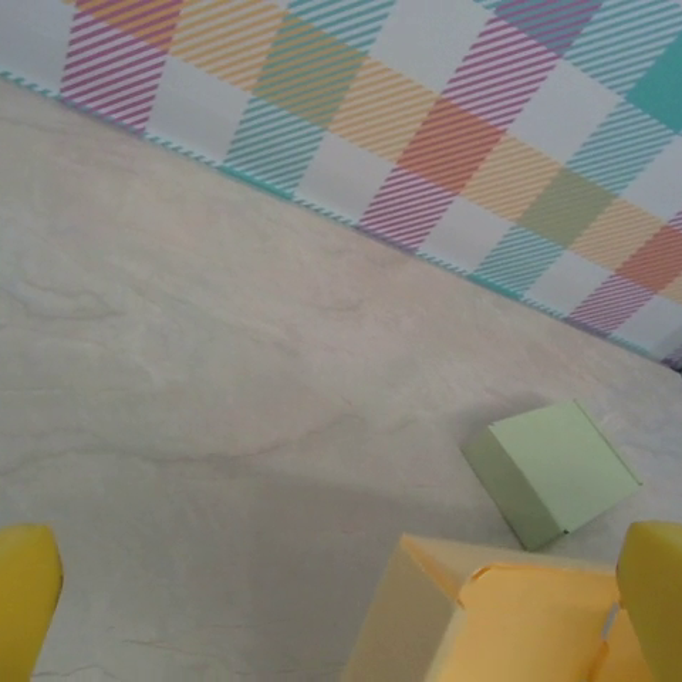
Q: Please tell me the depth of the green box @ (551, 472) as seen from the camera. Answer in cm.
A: 47
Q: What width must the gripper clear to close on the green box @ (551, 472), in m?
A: 0.10
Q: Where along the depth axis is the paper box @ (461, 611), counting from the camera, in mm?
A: 181
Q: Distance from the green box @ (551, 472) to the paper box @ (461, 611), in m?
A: 0.32
